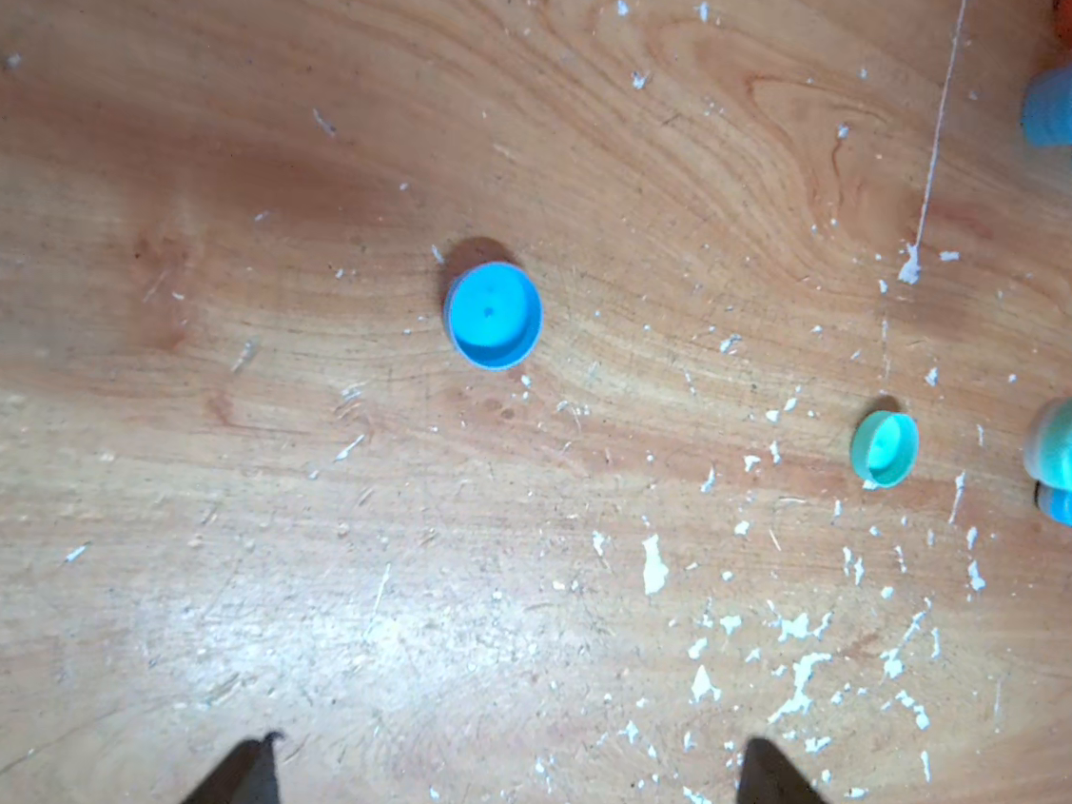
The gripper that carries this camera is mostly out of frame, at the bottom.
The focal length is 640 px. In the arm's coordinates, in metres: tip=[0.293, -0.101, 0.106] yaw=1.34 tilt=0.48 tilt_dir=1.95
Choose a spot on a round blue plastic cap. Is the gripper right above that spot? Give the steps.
Round blue plastic cap: pixel (494, 302)
Going straight down, the gripper lands at: (372, 540)
Offset right in the picture ≈ 0.035 m
Offset up in the picture ≈ 0.061 m
Picture right, in the arm's axes = (cos(yaw), sin(yaw)) = (cos(1.34), sin(1.34)) = (0.229, 0.973)
Picture up, in the arm's axes = (-sin(yaw), cos(yaw)) = (-0.973, 0.229)
Move = offset right × picture right + offset up × picture up = 0.035 × (0.229, 0.973) + 0.061 × (-0.973, 0.229) = (-0.051, 0.048) m
Goal = tip + move = (0.293, -0.101) + (-0.051, 0.048) = (0.242, -0.053) m
Distance to move = √((-0.051)² + 0.048²) = 0.070 m
Lined up (within 0.02 m)? 0.070 ≥ 0.02, so no
